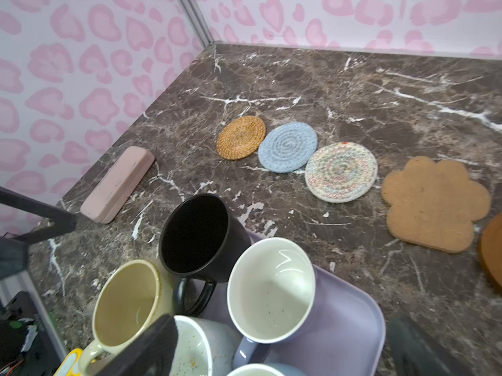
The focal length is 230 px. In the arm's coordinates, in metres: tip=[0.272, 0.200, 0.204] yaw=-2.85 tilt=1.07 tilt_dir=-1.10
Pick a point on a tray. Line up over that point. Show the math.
Tray: at (335, 350)
Spot straight below the gripper: (332, 341)
Gap right in the image ≈ 0.003 m
Gap up in the image ≈ -0.007 m
Image right, in the arm's axes = (cos(yaw), sin(yaw)) = (cos(-2.85), sin(-2.85)) = (-0.958, -0.287)
Image up, in the arm's axes = (-sin(yaw), cos(yaw)) = (0.287, -0.958)
Move = gap right × image right + gap up × image up = 0.003 × (-0.958, -0.287) + (-0.007) × (0.287, -0.958) = (-0.005, 0.006) m
Target = tip + move = (0.272, 0.200) + (-0.005, 0.006) = (0.267, 0.206) m
Distance to move = √((-0.005)² + 0.006²) = 0.008 m
Already lined up (within 0.02 m)? 0.008 < 0.02, so yes
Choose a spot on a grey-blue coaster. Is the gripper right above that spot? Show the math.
Grey-blue coaster: at (288, 146)
Spot straight below the gripper: (332, 341)
Gap right in the image ≈ -0.040 m
Gap up in the image ≈ 0.277 m
Image right, in the arm's axes = (cos(yaw), sin(yaw)) = (cos(-2.85), sin(-2.85)) = (-0.958, -0.287)
Image up, in the arm's axes = (-sin(yaw), cos(yaw)) = (0.287, -0.958)
Move = gap right × image right + gap up × image up = -0.040 × (-0.958, -0.287) + 0.277 × (0.287, -0.958) = (0.118, -0.254) m
Target = tip + move = (0.272, 0.200) + (0.118, -0.254) = (0.390, -0.054) m
Distance to move = √(0.118² + (-0.254)²) = 0.280 m
Lined up (within 0.02 m)? 0.280 ≥ 0.02, so no
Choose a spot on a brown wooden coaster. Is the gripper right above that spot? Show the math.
Brown wooden coaster: at (240, 139)
Spot straight below the gripper: (332, 341)
Gap right in the image ≈ -0.137 m
Gap up in the image ≈ 0.324 m
Image right, in the arm's axes = (cos(yaw), sin(yaw)) = (cos(-2.85), sin(-2.85)) = (-0.958, -0.287)
Image up, in the arm's axes = (-sin(yaw), cos(yaw)) = (0.287, -0.958)
Move = gap right × image right + gap up × image up = -0.137 × (-0.958, -0.287) + 0.324 × (0.287, -0.958) = (0.224, -0.271) m
Target = tip + move = (0.272, 0.200) + (0.224, -0.271) = (0.496, -0.071) m
Distance to move = √(0.224² + (-0.271)²) = 0.352 m
Lined up (within 0.02 m)? 0.352 ≥ 0.02, so no
